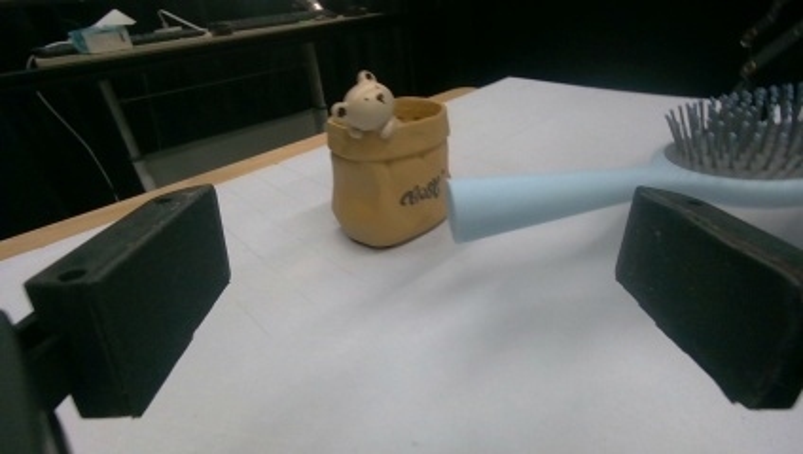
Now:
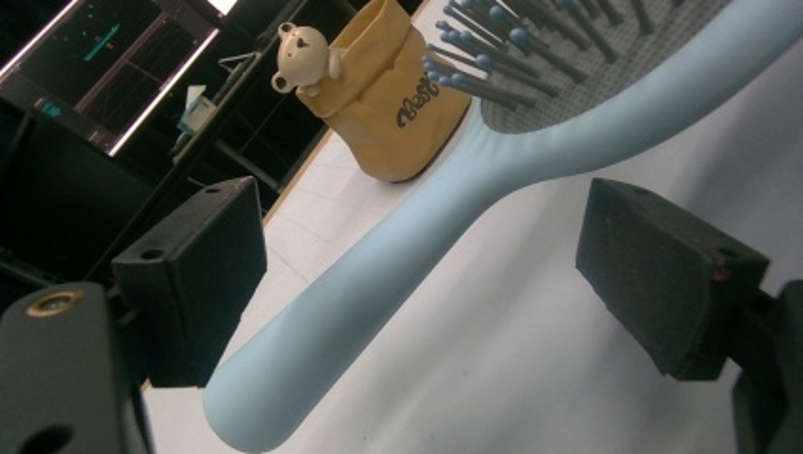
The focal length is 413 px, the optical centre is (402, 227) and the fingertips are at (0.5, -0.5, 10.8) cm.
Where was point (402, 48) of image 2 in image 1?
[434, 149]
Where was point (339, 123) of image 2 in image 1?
[355, 170]
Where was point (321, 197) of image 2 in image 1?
[258, 211]
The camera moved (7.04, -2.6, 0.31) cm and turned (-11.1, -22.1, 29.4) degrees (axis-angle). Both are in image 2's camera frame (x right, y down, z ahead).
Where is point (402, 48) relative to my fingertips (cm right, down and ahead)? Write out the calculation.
Match in image 1: (434, 149)
Lens distortion: small
With the camera's turn undone = (434, 149) rotated by (11.1, 22.1, -29.4) degrees = (534, 2)
Parallax in x = 534 − 402 = 132 px
Pixels from centre = 534 − 402 = 132 px
Depth = (focal length × move right − pixels from centre × move ahead) / parallax = (413 × 7.04 − 132 × 0.31) / 132 = (2907.52 − 40.92) / 132 = 2866.6 / 132 = 21.7 cm
Right of the camera = (x − centre x) × depth / focal length = (402 − 402) × 21.7 / 413 = 0.0 cm
Down from the camera = (y − centre y) × depth / focal length = (48 − 227) × 21.7 / 413 = -9.4 cm
From the fingertips = (right, down, depth) − fingertips = (0.0, -9.4, 21.7) − (0.5, -0.5, 10.8) = (-0.5, -8.9, 10.9) cm
Is that point where the fingertips would close? no
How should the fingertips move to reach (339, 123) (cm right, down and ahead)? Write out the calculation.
Match in image 1: (355, 170)
Lens distortion: small
With the camera's turn undone = (355, 170) rotated by (11.1, 22.1, -29.4) degrees = (467, 77)
Parallax in x = 467 − 339 = 128 px
Pixels from centre = 467 − 402 = 65 px
Depth = (focal length × move right − pixels from centre × move ahead) / parallax = (413 × 7.04 − 65 × 0.31) / 128 = (2907.52 − 20.15) / 128 = 2887.37 / 128 = 22.6 cm
Right of the camera = (x − centre x) × depth / focal length = (339 − 402) × 22.6 / 413 = -3.4 cm
Down from the camera = (y − centre y) × depth / focal length = (123 − 227) × 22.6 / 413 = -5.7 cm
From the fingertips = (right, down, depth) − fingertips = (-3.4, -5.7, 22.6) − (0.5, -0.5, 10.8) = (-3.9, -5.2, 11.8) cm
Is that point where the fingertips would close? no
